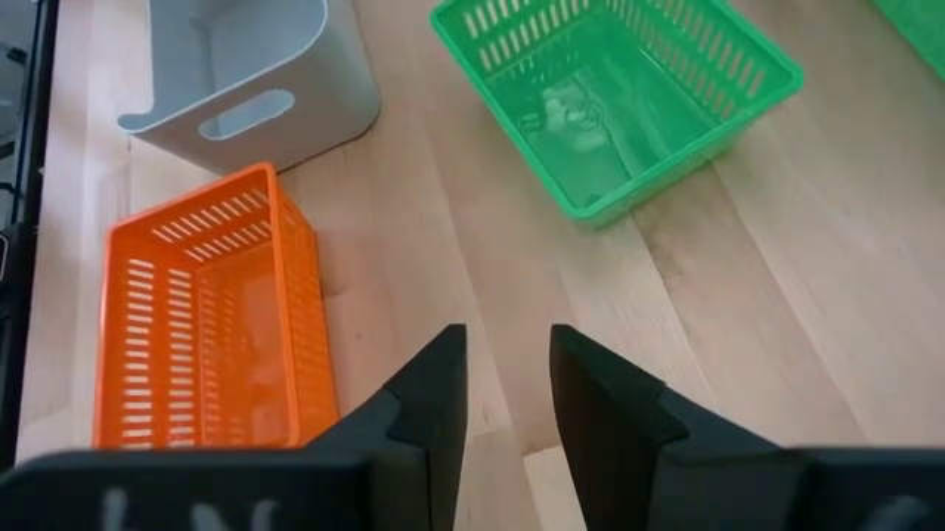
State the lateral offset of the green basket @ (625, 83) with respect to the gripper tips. Right 3 inches.
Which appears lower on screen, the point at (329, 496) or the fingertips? The point at (329, 496).
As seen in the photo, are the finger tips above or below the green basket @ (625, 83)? Below.
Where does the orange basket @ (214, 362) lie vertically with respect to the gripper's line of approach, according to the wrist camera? Down 4 inches.
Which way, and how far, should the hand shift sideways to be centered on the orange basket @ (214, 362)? Left 7 inches.
